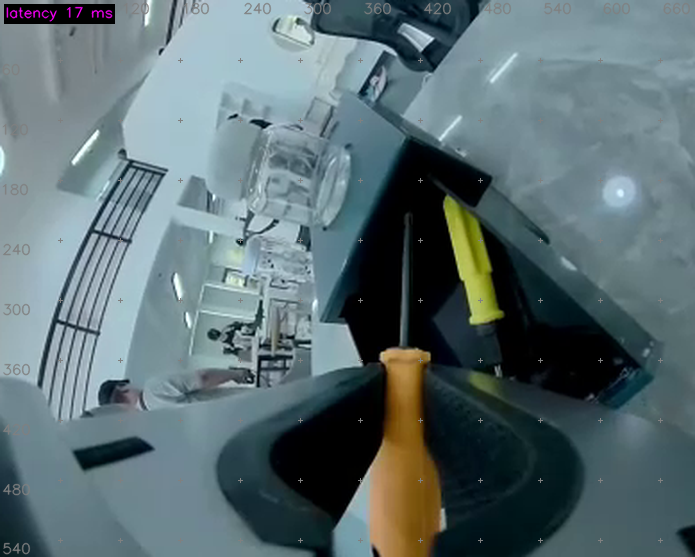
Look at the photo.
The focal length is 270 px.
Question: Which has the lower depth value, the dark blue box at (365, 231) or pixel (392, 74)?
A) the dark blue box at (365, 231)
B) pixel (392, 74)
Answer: A)

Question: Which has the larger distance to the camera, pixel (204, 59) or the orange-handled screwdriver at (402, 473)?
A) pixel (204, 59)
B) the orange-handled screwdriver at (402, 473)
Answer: A)

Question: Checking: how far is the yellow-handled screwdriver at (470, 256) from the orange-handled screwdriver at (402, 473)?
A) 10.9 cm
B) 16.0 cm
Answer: A)

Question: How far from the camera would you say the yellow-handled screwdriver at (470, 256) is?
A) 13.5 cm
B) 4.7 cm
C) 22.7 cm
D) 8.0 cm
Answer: A)

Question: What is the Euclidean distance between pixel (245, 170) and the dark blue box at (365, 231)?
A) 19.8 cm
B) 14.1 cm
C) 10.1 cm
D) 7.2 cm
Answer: C)

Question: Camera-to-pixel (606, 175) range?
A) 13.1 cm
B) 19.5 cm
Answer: A)

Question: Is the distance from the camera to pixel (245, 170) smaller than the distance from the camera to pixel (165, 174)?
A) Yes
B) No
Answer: A)

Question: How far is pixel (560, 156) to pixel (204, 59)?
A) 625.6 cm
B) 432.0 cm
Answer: B)

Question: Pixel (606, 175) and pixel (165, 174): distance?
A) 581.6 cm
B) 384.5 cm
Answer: A)

